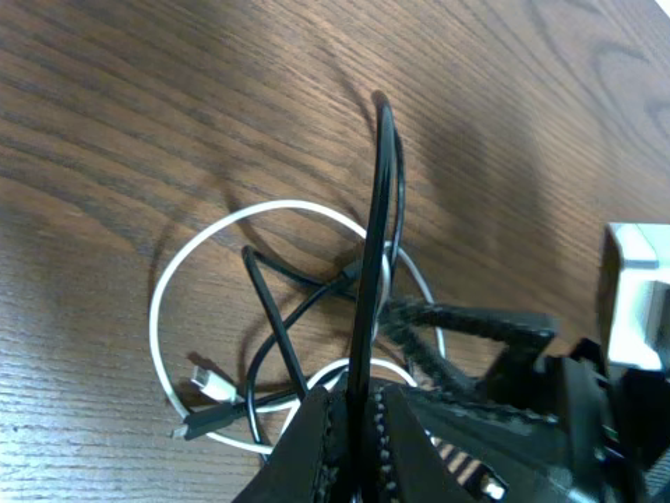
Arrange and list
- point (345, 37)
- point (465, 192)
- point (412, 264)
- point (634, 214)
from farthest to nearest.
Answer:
point (634, 214), point (465, 192), point (412, 264), point (345, 37)

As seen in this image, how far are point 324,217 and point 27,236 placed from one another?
0.128 meters

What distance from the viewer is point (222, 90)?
0.694 ft

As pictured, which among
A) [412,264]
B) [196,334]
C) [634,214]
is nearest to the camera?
[196,334]

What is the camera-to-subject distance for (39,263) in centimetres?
17.7

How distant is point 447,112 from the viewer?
283 millimetres

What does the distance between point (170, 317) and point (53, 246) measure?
53 mm

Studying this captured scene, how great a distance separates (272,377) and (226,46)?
0.159 m

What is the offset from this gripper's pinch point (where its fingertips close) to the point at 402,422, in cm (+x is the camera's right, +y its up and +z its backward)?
(0.8, 0.5, 2.0)

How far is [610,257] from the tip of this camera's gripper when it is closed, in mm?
113

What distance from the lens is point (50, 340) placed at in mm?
179

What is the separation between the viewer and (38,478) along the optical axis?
0.178 meters

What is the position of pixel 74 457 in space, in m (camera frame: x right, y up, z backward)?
(-0.103, -0.082, -0.183)

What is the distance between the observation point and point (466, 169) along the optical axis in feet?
0.958

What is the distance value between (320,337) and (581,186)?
25.9 cm

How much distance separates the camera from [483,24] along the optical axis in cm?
29.9

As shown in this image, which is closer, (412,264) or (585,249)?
(412,264)

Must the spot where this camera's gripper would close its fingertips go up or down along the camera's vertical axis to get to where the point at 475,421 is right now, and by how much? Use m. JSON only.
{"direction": "down", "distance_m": 0.023}

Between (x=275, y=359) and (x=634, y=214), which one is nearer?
(x=275, y=359)

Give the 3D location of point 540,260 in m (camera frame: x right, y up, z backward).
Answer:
(0.155, -0.007, -0.332)

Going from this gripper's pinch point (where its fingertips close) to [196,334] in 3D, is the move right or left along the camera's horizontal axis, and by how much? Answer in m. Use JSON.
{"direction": "left", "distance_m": 0.066}

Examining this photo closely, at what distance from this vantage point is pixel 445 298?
0.931ft

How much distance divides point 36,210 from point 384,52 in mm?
190

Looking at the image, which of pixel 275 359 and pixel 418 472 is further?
pixel 275 359

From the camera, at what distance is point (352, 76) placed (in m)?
0.247

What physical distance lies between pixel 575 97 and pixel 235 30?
279 millimetres

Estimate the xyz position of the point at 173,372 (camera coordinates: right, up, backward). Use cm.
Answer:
(-7.0, -5.3, -20.2)
